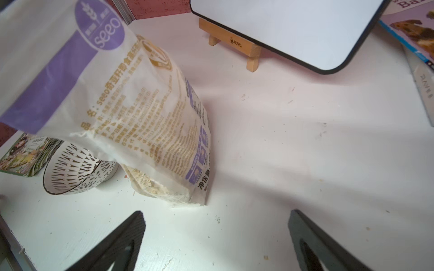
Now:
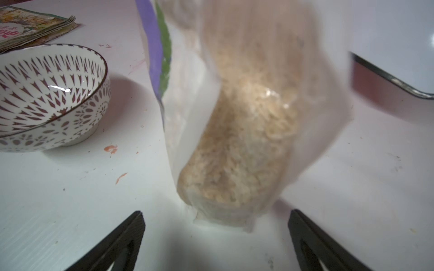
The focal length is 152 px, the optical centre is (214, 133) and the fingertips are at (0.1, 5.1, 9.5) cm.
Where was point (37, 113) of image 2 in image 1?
[87, 167]
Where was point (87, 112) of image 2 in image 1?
[106, 162]
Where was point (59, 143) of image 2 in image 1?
[100, 181]
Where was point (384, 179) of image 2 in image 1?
[308, 145]
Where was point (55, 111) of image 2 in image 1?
[95, 162]
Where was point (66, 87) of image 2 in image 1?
[90, 151]
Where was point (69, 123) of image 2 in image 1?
[99, 171]
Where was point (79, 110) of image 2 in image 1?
[102, 163]
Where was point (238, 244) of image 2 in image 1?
[199, 213]
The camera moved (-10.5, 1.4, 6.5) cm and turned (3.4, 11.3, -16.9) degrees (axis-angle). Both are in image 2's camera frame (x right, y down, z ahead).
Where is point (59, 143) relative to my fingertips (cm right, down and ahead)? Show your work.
Same point in image 1: (100, 181)
Lens distortion: small
With the camera's turn undone = (100, 181) rotated by (-3.4, -11.3, 16.9) degrees = (28, 154)
Parallax in x = 28 − 59 = -31 px
Pixels from centre = 28 − 214 = -186 px
Depth = (focal length × move right − pixels from centre × move ahead) ÷ parallax = (152 × (-10.5) − (-186) × 6.5) ÷ (-31) = (-1596 − (-1209)) ÷ (-31) = -387 ÷ (-31) = 12.5 cm
Right of the camera = (x − centre x) × depth ÷ focal length = (59 − 214) × 12.5 ÷ 152 = -12.7 cm
Down from the camera = (y − centre y) × depth ÷ focal length = (143 − 133) × 12.5 ÷ 152 = 0.8 cm
From the fingertips = (right, down, depth) − fingertips = (-12.7, 0.8, 12.5) − (0.1, 5.1, 9.5) = (-12.8, -4.3, 3.0) cm
Is that point where the fingertips would close? no
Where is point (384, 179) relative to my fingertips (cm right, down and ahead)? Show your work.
Same point in image 1: (308, 145)
Lens distortion: small
With the camera's turn undone = (308, 145) rotated by (-3.4, -11.3, 16.9) degrees = (264, 173)
Parallax in x = 264 − 384 = -120 px
Pixels from centre = 264 − 214 = 50 px
Depth = (focal length × move right − pixels from centre × move ahead) ÷ parallax = (152 × (-10.5) − 50 × 6.5) ÷ (-120) = (-1596 − 325) ÷ (-120) = -1921 ÷ (-120) = 16.0 cm
Right of the camera ≈ 17.9 cm
Down from the camera ≈ 4.5 cm
From the fingertips = (right, down, depth) − fingertips = (17.9, 4.5, 16.0) − (0.1, 5.1, 9.5) = (17.8, -0.6, 6.5) cm
Is that point where the fingertips would close? no
